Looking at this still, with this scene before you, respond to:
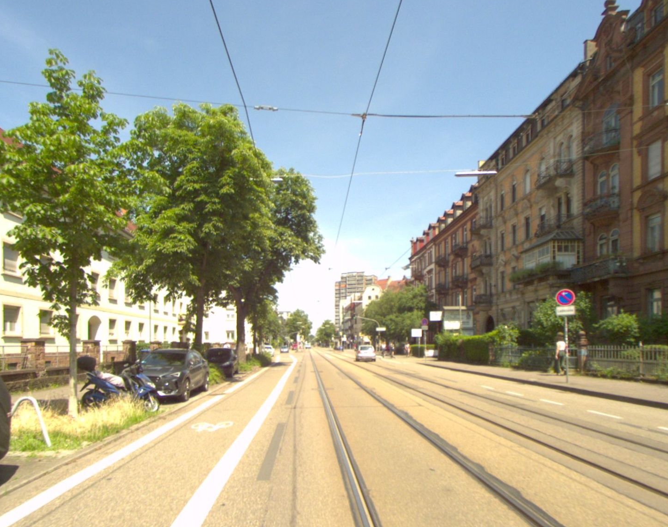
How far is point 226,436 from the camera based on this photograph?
290 inches

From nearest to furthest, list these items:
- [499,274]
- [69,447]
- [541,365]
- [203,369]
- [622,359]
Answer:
[69,447] < [203,369] < [622,359] < [541,365] < [499,274]

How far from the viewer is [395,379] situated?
1845cm

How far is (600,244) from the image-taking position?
27.5 metres

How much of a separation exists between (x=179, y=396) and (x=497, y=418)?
8.05 m

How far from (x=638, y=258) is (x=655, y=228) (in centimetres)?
166

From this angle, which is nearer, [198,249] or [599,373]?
[198,249]

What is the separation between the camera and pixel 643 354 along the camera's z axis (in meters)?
15.3

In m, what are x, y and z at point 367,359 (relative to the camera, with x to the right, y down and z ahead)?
(2.74, 8.17, 34.98)

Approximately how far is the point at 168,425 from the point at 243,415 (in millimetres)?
1755

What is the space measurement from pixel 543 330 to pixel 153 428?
21334 mm

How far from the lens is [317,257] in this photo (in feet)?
93.0

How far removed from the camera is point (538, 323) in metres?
24.1

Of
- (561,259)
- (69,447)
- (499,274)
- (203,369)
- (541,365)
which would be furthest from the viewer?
(499,274)

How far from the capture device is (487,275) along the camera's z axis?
42.6 meters

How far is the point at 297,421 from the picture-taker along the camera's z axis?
336 inches

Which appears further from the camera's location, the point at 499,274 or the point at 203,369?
the point at 499,274

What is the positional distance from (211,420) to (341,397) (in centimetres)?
447

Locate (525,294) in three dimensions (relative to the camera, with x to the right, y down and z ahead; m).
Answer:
(13.63, 2.48, 31.58)

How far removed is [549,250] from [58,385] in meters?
28.2

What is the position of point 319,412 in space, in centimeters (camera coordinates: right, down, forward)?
(-36, 355, 961)

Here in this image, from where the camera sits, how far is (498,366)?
2562 cm
